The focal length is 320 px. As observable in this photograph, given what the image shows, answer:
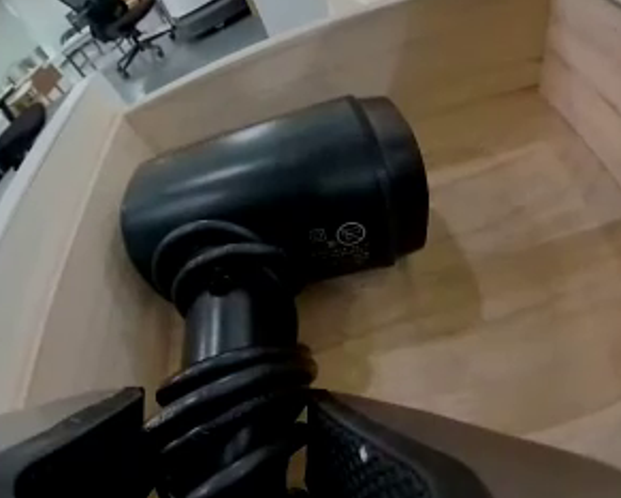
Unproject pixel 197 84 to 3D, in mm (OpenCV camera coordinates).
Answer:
(-57, -90, 154)

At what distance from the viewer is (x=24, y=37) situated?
9.379 ft

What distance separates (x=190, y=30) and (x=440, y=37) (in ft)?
8.681

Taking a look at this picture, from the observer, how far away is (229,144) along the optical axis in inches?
4.52

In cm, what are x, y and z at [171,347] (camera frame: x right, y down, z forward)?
(-6.5, 4.9, 14.2)

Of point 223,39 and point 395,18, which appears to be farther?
point 223,39

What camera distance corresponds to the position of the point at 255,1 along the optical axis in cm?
102.7

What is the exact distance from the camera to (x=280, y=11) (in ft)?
3.538

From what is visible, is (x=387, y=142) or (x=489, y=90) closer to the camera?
(x=387, y=142)

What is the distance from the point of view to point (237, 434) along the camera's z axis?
88 mm

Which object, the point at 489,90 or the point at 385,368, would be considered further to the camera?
the point at 489,90

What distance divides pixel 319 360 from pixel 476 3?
18.8 cm

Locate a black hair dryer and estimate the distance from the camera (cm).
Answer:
(272, 216), 11.3 cm

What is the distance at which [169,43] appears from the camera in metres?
2.329

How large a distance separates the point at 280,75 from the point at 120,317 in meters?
0.144

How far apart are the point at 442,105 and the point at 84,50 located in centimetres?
396.8

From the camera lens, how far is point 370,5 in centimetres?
14.1

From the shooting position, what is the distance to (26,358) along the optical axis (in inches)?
3.01
